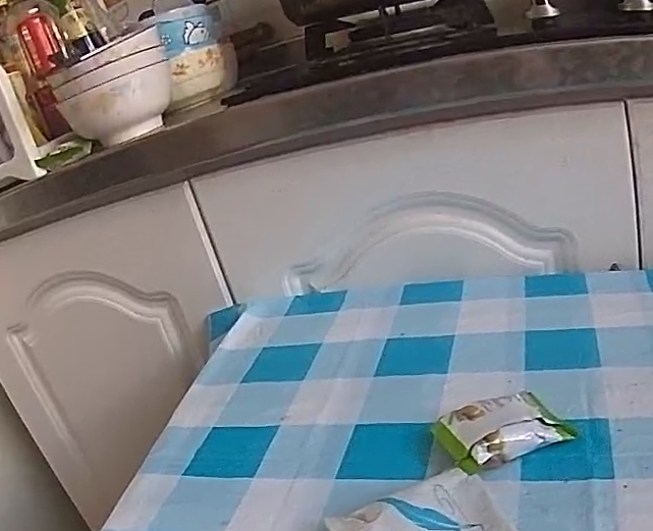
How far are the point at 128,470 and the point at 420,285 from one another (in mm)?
510

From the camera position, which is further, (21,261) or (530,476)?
(21,261)

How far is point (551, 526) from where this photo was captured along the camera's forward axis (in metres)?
0.299

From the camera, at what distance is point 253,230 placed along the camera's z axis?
628 millimetres

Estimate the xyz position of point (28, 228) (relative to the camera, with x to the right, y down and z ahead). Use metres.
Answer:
(-0.347, -0.057, 0.683)

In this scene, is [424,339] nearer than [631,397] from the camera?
No

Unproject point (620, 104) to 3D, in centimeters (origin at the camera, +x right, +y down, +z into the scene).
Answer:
(25.4, -15.3, 49.7)

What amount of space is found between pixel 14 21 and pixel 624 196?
74.7cm

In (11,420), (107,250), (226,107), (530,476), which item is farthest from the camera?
(11,420)

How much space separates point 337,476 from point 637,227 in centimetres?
36.9

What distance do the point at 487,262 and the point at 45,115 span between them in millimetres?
521

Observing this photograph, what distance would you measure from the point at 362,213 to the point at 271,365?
0.559 feet

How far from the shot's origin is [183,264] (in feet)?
2.167

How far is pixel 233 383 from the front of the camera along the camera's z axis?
514 millimetres

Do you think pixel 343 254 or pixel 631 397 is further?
pixel 343 254

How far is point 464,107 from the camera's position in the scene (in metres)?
0.528

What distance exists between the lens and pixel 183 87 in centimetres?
75.6

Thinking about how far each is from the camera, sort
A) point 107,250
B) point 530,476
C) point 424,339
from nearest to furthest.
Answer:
point 530,476 → point 424,339 → point 107,250

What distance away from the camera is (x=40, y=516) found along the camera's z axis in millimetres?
917

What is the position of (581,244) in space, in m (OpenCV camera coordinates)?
(0.237, -0.029, 0.557)

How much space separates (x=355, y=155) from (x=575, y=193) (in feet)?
0.662

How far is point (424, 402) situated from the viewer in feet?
1.406

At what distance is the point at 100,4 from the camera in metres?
0.929
